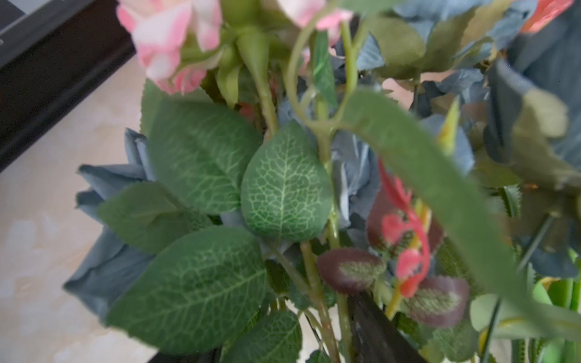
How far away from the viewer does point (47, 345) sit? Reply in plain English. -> It's about 4.1 in away.
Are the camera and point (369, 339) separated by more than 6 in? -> no
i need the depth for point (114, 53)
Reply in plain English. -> I'd estimate 5.4 in.
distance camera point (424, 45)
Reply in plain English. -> It's roughly 3.5 in from the lens.
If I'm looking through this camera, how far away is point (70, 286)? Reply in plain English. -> 2.5 in.
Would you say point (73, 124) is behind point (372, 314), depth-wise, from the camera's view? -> yes
